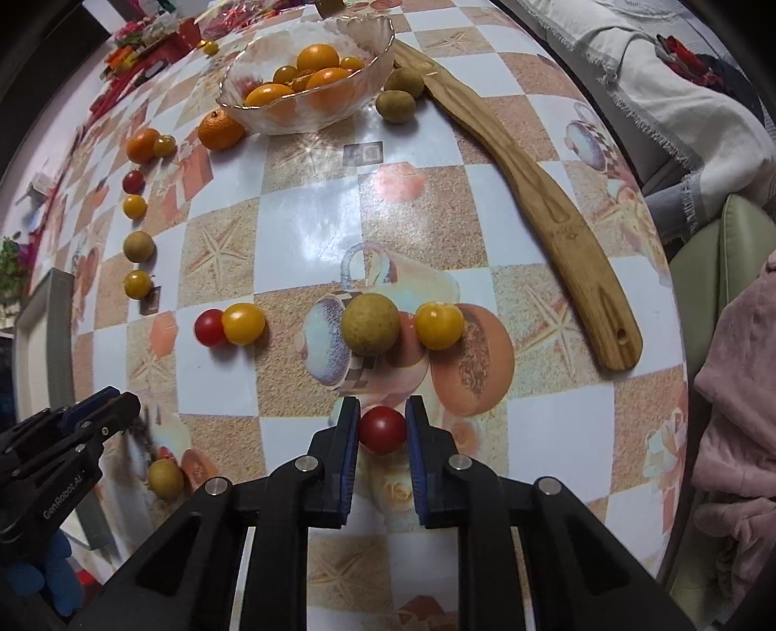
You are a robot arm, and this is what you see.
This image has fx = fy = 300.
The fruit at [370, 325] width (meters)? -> 0.026 m.
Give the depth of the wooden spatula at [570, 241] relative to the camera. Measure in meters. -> 0.124 m.
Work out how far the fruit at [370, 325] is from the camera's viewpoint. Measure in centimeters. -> 12.0 cm.
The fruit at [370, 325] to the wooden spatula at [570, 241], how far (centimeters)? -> 10.9 cm.
